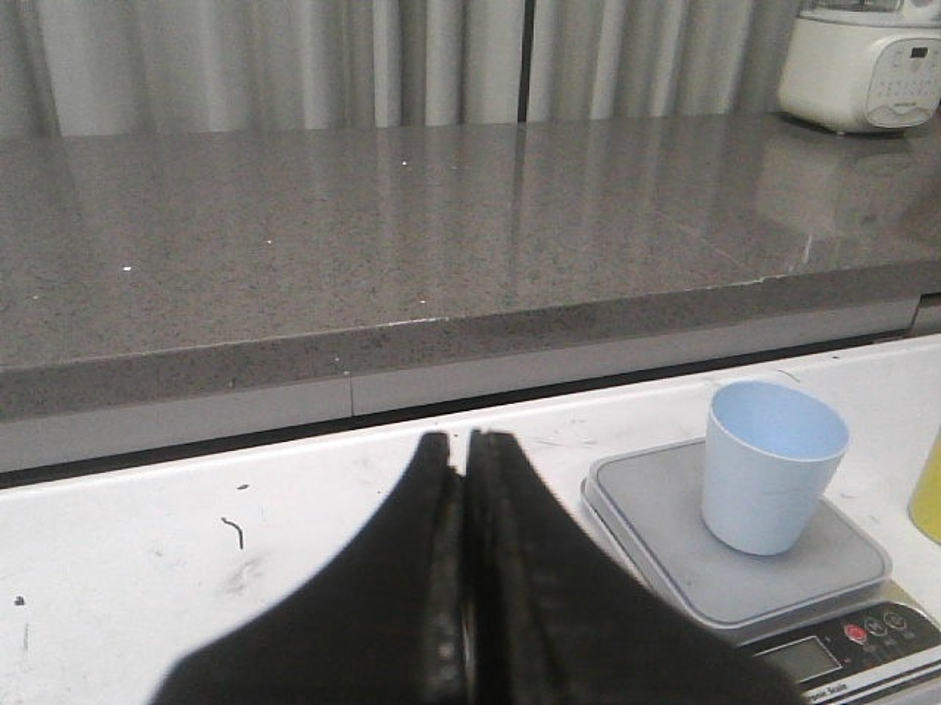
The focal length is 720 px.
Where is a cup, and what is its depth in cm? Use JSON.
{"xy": [802, 451], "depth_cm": 42.3}
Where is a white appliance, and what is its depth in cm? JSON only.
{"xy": [863, 58], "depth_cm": 109.7}
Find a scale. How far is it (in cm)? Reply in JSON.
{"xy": [818, 610], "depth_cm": 41.0}
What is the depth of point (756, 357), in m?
0.715
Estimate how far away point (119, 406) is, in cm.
52.4
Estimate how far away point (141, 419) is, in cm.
53.8
